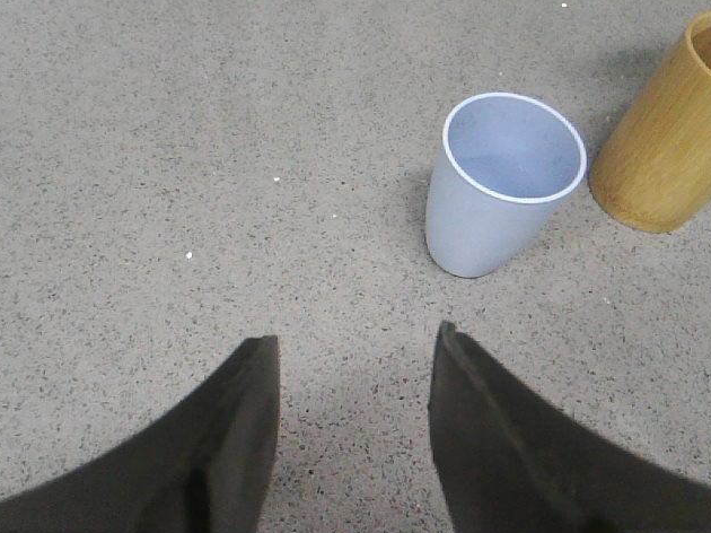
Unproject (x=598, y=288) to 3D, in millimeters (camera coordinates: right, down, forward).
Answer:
(166, 15, 382)

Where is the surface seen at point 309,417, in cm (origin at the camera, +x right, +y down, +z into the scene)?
(-2.6, 8.6, 32.1)

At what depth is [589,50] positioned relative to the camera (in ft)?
1.689

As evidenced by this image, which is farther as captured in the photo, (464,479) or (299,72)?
(299,72)

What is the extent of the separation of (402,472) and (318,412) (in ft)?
0.184

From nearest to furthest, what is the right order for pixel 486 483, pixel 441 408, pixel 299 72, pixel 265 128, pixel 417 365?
pixel 486 483
pixel 441 408
pixel 417 365
pixel 265 128
pixel 299 72

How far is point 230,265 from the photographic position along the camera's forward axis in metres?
0.364

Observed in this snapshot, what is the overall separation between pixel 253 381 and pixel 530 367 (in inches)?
11.15

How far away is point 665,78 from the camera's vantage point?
1.123ft

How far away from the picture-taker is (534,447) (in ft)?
0.243

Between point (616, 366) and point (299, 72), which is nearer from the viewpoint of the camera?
point (616, 366)

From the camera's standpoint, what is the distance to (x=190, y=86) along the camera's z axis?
44.2 cm

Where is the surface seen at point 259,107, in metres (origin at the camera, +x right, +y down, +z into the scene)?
(-0.077, -0.127, 0.438)

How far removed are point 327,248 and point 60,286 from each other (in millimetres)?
168

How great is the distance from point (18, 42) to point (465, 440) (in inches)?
19.91

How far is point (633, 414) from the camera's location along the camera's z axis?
339mm

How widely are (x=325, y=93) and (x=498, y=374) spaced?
1.298ft

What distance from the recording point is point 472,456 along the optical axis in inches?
3.69

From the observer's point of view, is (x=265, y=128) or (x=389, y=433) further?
(x=265, y=128)

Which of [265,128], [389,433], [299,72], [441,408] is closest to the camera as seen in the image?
[441,408]

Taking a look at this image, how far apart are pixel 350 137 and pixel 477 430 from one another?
0.365 meters

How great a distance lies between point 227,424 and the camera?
0.274 feet

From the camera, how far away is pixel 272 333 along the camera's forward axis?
0.343 metres
